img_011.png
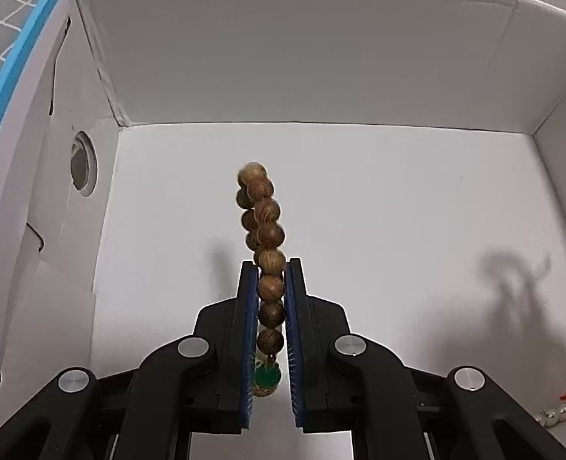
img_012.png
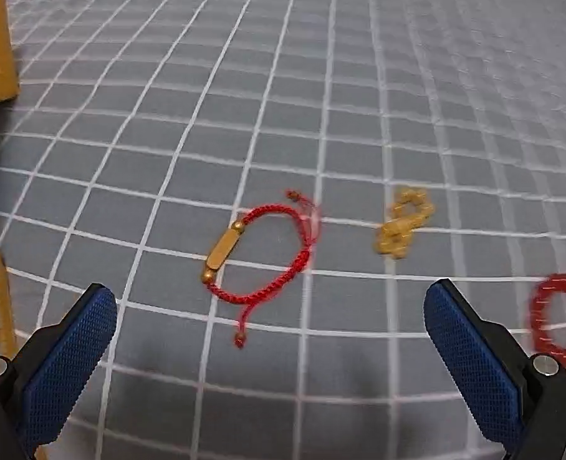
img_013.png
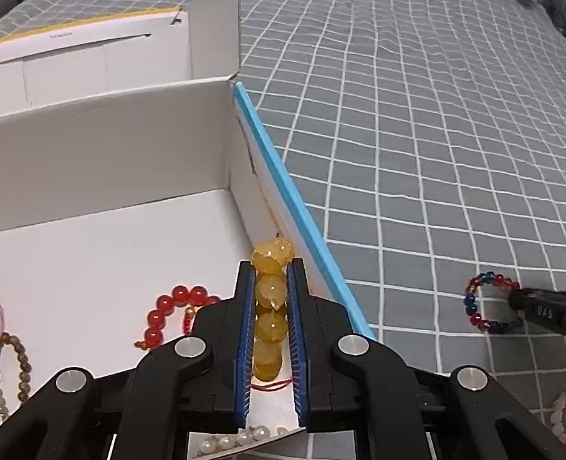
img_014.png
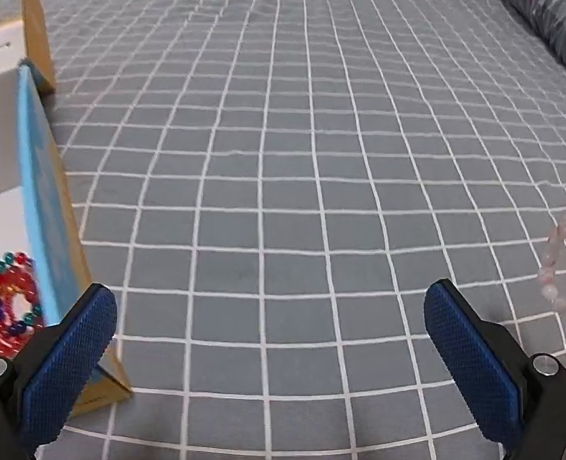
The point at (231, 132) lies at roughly 374 mm from the camera.
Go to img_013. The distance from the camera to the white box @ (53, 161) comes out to 257 mm.
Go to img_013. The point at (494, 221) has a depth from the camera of 375 mm.
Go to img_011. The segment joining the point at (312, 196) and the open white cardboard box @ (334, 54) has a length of 84 mm.
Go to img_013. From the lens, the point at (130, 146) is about 277 mm away.
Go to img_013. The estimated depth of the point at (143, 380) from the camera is 66 mm.
